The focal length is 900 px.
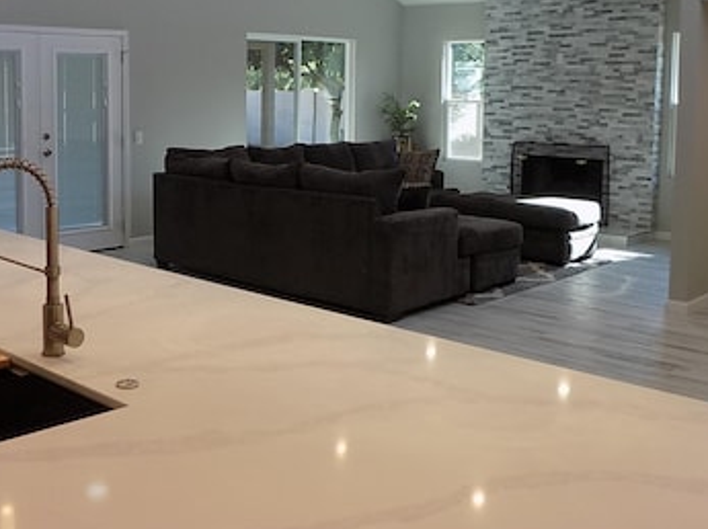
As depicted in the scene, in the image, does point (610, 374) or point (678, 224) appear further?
point (678, 224)

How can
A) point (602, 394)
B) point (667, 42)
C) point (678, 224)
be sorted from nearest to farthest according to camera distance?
1. point (602, 394)
2. point (678, 224)
3. point (667, 42)

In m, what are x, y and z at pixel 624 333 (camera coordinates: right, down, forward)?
(1.65, 0.41, 5.85)

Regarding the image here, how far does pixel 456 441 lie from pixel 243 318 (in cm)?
88

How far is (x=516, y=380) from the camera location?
1.87 meters

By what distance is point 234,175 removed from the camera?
21.6ft

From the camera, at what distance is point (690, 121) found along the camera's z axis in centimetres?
614

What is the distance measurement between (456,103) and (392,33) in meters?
1.17

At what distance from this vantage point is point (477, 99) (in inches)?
424

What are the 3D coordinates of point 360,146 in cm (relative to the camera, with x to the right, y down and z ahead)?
(6, -120, 909)

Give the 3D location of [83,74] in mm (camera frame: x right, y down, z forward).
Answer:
(-2379, -1664, 7567)

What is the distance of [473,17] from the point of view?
34.5 ft

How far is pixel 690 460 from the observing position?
1.51m

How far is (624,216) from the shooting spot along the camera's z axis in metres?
9.39

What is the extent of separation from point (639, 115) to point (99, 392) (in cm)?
837

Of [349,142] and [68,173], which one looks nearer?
[68,173]

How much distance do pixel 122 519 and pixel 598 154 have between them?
29.1 ft

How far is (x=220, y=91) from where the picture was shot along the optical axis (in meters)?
8.71

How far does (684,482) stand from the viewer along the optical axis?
1.42 meters

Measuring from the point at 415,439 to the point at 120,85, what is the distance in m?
6.93

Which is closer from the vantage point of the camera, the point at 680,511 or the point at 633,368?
the point at 680,511

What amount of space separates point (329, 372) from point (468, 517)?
65cm

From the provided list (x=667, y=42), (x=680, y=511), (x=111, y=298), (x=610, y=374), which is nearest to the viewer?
(x=680, y=511)
